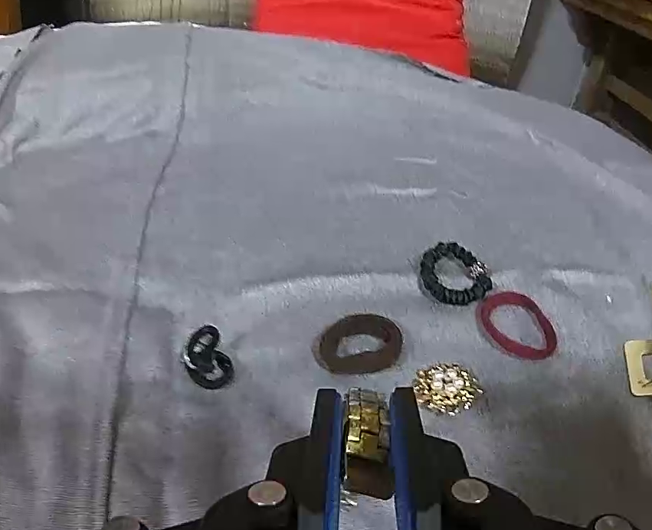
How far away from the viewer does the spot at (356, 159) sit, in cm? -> 45.5 centimeters.
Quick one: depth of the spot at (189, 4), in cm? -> 86.5 centimeters.
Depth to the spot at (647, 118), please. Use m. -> 0.863 meters.
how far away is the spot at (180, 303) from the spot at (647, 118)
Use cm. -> 107.3 centimeters.
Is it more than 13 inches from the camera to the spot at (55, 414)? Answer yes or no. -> No.
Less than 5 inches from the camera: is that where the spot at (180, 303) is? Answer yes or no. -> No.
